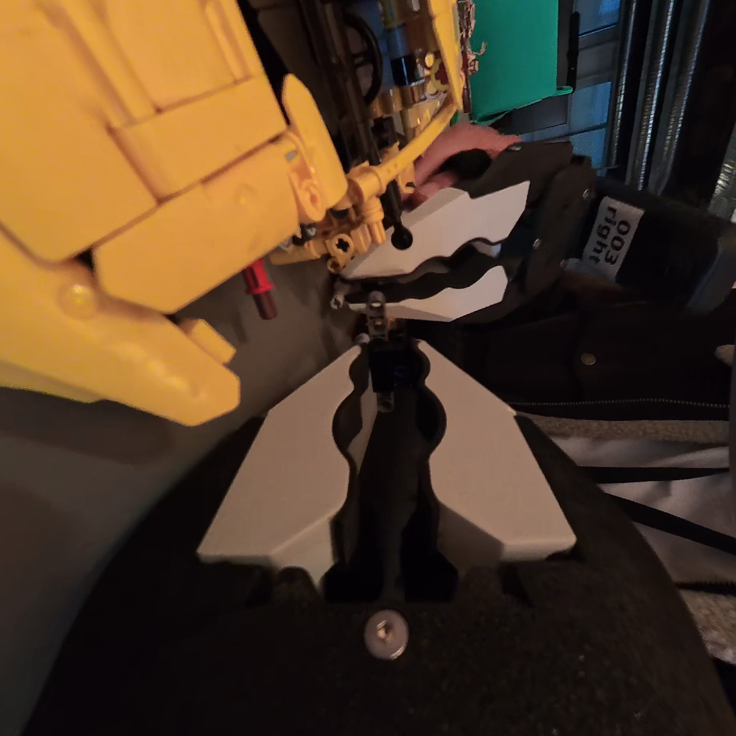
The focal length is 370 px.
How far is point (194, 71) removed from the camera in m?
0.05

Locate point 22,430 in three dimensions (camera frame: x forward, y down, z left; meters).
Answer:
(0.065, 0.011, 0.057)

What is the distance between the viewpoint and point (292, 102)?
0.07 meters

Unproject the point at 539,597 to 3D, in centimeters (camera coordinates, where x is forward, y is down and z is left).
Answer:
(5.5, 3.6, -2.7)

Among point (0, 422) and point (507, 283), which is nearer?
point (0, 422)

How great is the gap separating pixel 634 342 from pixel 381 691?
1.340ft

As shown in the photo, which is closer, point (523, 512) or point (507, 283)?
point (523, 512)

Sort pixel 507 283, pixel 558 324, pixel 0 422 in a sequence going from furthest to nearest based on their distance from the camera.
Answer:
pixel 558 324
pixel 507 283
pixel 0 422

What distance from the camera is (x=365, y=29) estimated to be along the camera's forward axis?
0.11 metres

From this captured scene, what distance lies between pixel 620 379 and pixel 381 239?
1.089 ft

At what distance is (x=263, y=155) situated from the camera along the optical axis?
0.06 meters

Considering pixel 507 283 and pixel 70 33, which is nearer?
pixel 70 33

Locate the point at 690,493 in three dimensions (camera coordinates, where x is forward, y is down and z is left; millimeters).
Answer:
(276, 103, -264)

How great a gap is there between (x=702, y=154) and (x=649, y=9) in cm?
201.8

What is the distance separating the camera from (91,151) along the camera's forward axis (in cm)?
4.2

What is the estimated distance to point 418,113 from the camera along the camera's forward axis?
0.15m

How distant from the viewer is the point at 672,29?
3.94 meters

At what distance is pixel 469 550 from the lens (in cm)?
6.6

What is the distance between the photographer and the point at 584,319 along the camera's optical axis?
0.38 m

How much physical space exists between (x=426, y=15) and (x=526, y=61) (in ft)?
4.26

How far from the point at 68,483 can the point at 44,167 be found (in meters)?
0.06

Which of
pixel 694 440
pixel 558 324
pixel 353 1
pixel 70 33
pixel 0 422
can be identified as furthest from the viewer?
pixel 558 324

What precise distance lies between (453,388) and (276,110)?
0.241 ft
